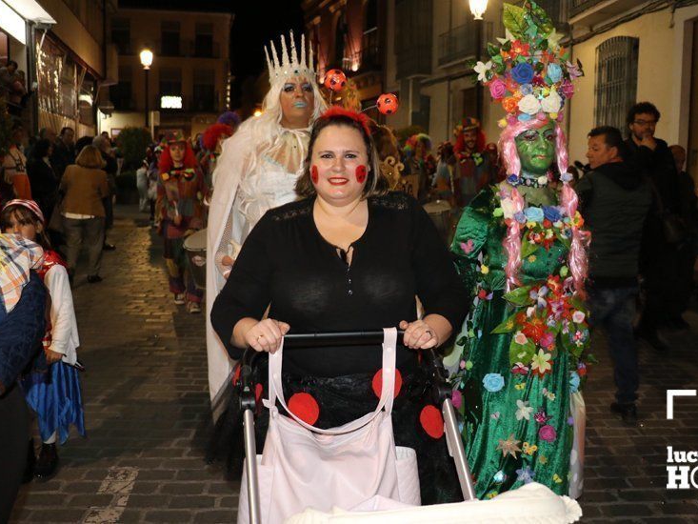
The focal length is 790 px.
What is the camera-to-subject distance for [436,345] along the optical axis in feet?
8.98

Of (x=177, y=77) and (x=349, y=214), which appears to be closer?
(x=349, y=214)

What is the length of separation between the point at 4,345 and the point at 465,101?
2322 centimetres

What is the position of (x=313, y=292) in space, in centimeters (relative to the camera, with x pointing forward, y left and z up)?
(283, 13, -11)

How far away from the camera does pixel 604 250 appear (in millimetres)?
5536

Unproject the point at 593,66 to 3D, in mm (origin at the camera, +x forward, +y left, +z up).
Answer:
(16075, -5002, 3999)

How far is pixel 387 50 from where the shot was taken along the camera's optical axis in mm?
32632

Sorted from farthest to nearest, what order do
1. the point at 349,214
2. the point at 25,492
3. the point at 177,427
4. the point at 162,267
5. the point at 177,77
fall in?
the point at 177,77
the point at 162,267
the point at 177,427
the point at 25,492
the point at 349,214

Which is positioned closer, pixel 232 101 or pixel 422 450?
pixel 422 450

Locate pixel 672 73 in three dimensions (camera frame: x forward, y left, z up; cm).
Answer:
(1311, -541, 314)

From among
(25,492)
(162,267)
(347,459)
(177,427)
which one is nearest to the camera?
(347,459)

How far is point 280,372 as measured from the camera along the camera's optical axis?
8.71 ft

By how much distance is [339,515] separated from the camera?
1.94 m

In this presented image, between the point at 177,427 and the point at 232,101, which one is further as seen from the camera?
the point at 232,101

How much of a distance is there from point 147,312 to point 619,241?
20.4ft

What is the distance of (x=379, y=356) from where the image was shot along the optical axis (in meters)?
2.85

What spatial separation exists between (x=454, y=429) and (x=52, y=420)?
10.6ft

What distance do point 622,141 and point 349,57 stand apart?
112 feet

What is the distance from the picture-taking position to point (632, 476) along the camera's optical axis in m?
4.78

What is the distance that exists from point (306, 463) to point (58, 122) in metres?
22.4

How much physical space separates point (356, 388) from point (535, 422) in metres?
1.44

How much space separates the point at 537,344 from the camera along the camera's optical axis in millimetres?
3885

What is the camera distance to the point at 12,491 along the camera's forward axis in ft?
8.55
